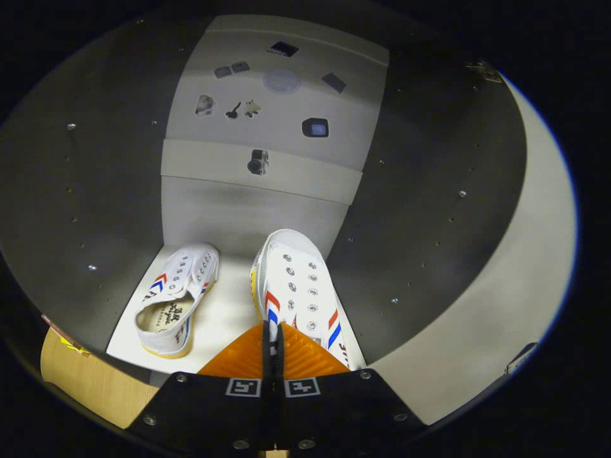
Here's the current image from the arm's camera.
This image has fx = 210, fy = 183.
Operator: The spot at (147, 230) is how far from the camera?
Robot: 26.7 centimeters
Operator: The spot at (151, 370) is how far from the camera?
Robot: 13.3 centimeters
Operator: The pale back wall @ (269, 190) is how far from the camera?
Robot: 34.3 centimeters
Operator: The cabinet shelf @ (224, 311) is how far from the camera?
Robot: 26.5 centimeters
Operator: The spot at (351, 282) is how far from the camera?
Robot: 34.7 centimeters
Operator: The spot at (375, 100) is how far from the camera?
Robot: 29.9 centimeters
